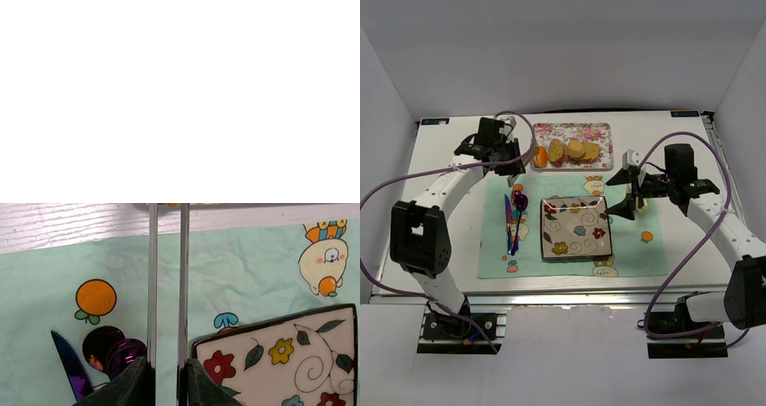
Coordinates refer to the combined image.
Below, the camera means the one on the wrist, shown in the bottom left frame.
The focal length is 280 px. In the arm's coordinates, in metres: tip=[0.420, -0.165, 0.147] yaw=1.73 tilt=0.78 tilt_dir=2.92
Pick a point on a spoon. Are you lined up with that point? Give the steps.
Spoon: at (115, 352)
Where the gripper would land if it went straight down: (126, 329)
Gap right in the picture ≈ -0.014 m
Gap up in the picture ≈ -0.017 m
Picture right, in the arm's axes = (cos(yaw), sin(yaw)) = (cos(1.73), sin(1.73)) = (-0.159, 0.987)
Picture up, in the arm's axes = (-sin(yaw), cos(yaw)) = (-0.987, -0.159)
Move = gap right × picture right + gap up × picture up = -0.014 × (-0.159, 0.987) + (-0.017) × (-0.987, -0.159) = (0.019, -0.011) m
New position = tip + move = (0.420, -0.165) + (0.019, -0.011) = (0.439, -0.176) m
Distance to move = √(0.019² + (-0.011)²) = 0.022 m
Lined up (within 0.02 m)? 0.022 ≥ 0.02, so no
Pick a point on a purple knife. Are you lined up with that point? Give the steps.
Purple knife: at (68, 363)
Where the gripper would land if it went straight down: (126, 329)
Gap right in the picture ≈ -0.054 m
Gap up in the picture ≈ -0.030 m
Picture right, in the arm's axes = (cos(yaw), sin(yaw)) = (cos(1.73), sin(1.73)) = (-0.159, 0.987)
Picture up, in the arm's axes = (-sin(yaw), cos(yaw)) = (-0.987, -0.159)
Move = gap right × picture right + gap up × picture up = -0.054 × (-0.159, 0.987) + (-0.030) × (-0.987, -0.159) = (0.038, -0.049) m
New position = tip + move = (0.420, -0.165) + (0.038, -0.049) = (0.458, -0.214) m
Distance to move = √(0.038² + (-0.049)²) = 0.062 m
Lined up (within 0.02 m)? 0.062 ≥ 0.02, so no
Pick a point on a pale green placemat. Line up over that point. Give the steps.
Pale green placemat: at (255, 273)
Where the gripper would land if it went straight down: (126, 329)
Gap right in the picture ≈ 0.137 m
Gap up in the picture ≈ 0.053 m
Picture right, in the arm's axes = (cos(yaw), sin(yaw)) = (cos(1.73), sin(1.73)) = (-0.159, 0.987)
Picture up, in the arm's axes = (-sin(yaw), cos(yaw)) = (-0.987, -0.159)
Move = gap right × picture right + gap up × picture up = 0.137 × (-0.159, 0.987) + 0.053 × (-0.987, -0.159) = (-0.074, 0.127) m
New position = tip + move = (0.420, -0.165) + (-0.074, 0.127) = (0.346, -0.038) m
Distance to move = √((-0.074)² + 0.127²) = 0.147 m
Lined up before the move (within 0.02 m)? 0.147 ≥ 0.02, so no
